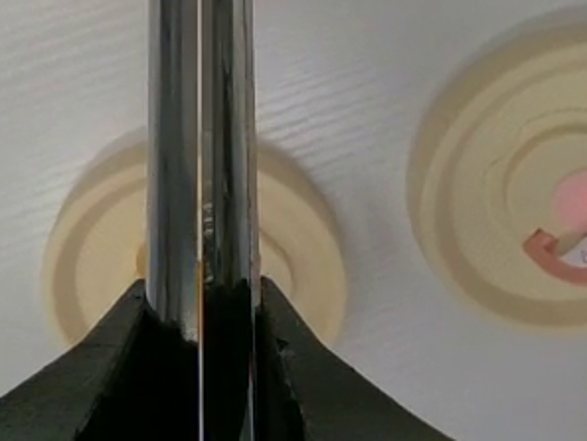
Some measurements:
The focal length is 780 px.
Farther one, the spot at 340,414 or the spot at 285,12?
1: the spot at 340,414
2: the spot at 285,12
2
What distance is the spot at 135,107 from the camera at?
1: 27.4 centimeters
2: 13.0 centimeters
1
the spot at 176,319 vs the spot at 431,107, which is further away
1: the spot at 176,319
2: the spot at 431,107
2
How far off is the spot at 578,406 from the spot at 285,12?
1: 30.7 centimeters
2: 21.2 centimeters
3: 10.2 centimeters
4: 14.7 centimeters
2
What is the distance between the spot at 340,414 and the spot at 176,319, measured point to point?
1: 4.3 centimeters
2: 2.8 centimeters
1
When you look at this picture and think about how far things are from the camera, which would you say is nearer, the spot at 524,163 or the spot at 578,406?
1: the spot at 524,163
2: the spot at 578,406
1
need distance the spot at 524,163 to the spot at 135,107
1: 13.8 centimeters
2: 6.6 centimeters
1
